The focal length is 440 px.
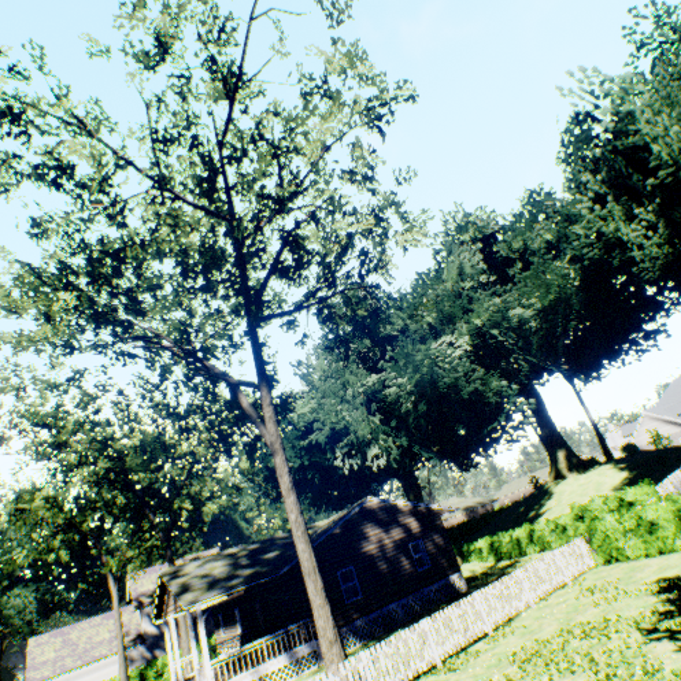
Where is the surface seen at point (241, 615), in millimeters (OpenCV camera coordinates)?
(-6756, 19107, 30063)

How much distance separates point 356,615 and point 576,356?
1256 inches

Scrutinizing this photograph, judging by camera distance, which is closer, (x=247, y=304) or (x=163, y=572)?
(x=247, y=304)

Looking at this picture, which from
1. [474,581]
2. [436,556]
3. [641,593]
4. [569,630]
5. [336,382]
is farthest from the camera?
[336,382]

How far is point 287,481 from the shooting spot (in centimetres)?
1591

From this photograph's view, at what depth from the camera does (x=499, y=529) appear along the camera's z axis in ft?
145

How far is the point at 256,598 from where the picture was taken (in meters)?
27.4

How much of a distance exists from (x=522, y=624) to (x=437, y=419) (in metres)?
22.2

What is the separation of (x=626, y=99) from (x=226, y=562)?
3320 centimetres

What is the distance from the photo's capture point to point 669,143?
16540 mm

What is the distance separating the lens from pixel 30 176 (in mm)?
13035

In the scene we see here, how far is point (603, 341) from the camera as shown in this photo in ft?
130

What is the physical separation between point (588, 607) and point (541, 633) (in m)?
2.06

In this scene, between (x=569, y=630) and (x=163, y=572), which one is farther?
(x=163, y=572)

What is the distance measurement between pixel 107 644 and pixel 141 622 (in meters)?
3.59

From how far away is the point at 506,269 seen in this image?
156ft

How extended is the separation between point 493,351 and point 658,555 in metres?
22.2

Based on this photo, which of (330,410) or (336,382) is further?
(336,382)

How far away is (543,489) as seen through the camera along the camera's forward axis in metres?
44.2

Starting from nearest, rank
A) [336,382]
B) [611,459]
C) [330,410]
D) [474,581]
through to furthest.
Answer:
[474,581] → [330,410] → [336,382] → [611,459]

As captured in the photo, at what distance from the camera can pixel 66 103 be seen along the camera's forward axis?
12.1 m

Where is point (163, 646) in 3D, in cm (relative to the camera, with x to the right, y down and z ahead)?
(-1967, 3431, 4899)

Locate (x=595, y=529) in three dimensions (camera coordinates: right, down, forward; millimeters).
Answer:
(11297, 8387, 18559)
